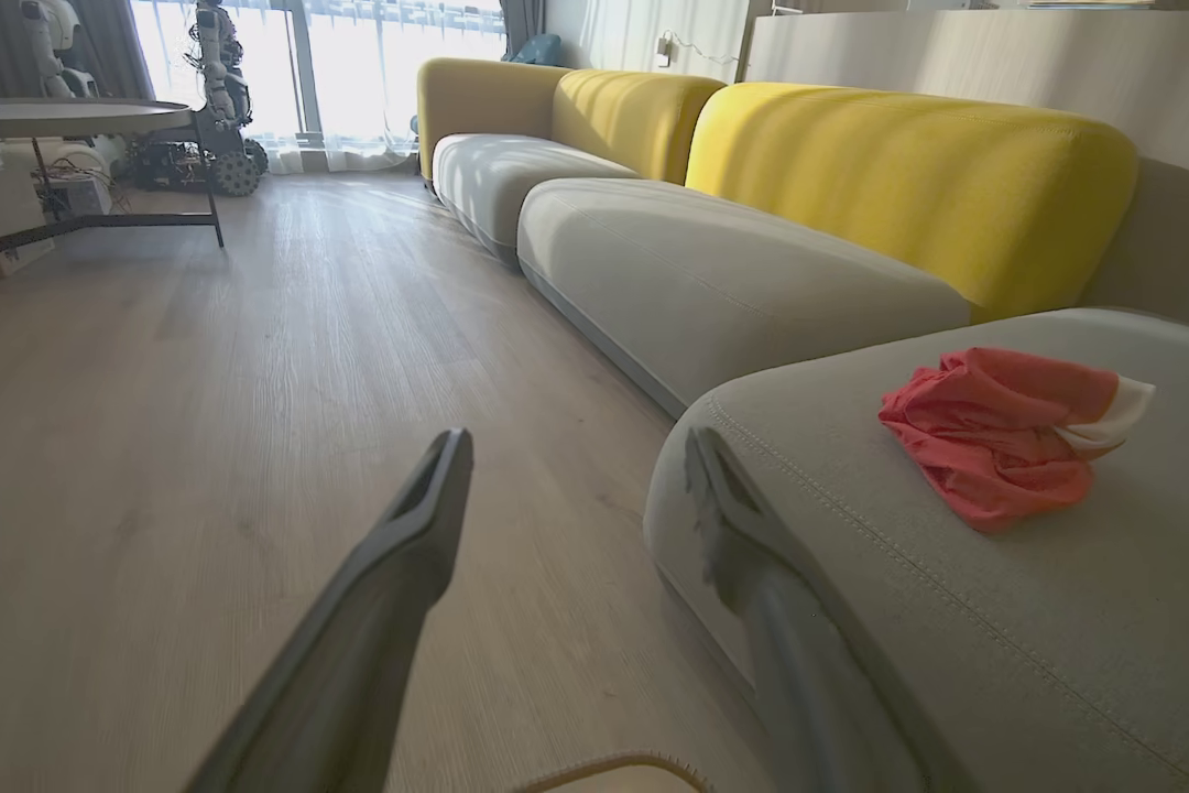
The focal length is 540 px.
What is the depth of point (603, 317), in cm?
124.3
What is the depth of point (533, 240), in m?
1.562
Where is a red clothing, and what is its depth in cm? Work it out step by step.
Location: (975, 414)
Edge pixels: (969, 524), (1010, 350)
Size in the image = √((1010 - 969)² + (524 - 350)²) = 179 px
Actual size ≈ 14.4 cm
Depth = focal length × actual size / size in the image = 540 × 14.4 / 179 = 43.4 cm
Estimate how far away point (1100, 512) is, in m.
0.411
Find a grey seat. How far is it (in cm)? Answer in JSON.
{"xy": [1088, 634], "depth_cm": 33.3}
